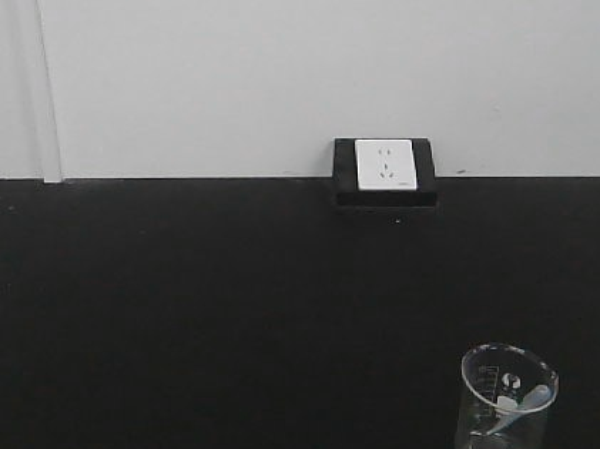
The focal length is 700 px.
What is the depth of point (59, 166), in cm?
108.1
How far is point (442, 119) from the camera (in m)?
1.063
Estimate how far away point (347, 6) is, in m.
0.992
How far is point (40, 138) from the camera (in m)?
1.069
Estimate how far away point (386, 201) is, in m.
1.017
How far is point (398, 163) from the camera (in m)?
1.033
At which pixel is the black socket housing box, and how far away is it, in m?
(366, 171), 1.028 m
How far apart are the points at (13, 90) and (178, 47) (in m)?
0.262
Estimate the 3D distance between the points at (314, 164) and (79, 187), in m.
0.365
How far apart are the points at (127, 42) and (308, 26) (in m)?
0.261
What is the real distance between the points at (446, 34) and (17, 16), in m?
0.613
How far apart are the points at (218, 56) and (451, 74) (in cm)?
34.3
